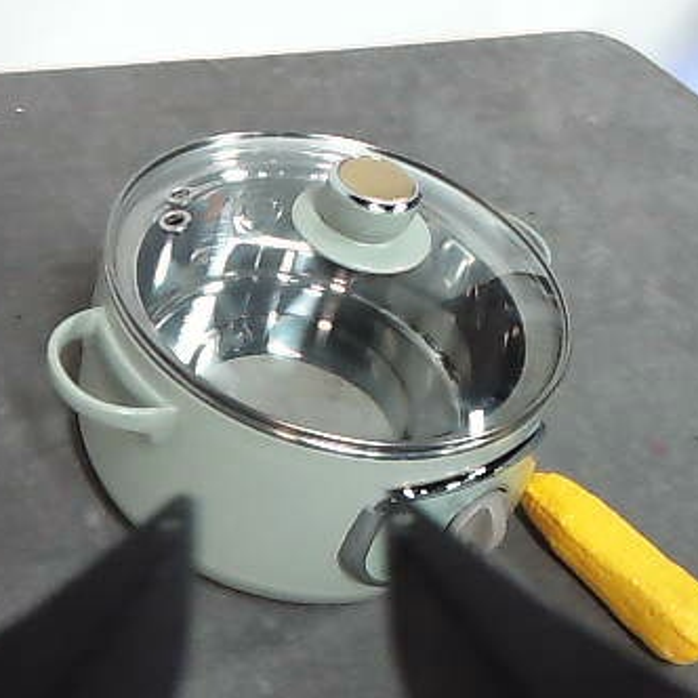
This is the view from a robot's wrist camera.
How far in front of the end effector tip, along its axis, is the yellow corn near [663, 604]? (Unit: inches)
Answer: 11.9 inches
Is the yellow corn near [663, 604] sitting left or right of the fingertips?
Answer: right
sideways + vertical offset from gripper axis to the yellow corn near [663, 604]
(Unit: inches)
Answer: right by 7.7 inches, then down by 9.3 inches
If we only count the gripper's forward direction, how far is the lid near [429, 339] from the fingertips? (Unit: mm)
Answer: 408 millimetres
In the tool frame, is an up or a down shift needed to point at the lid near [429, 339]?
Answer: down
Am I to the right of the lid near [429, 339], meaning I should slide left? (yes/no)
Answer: no
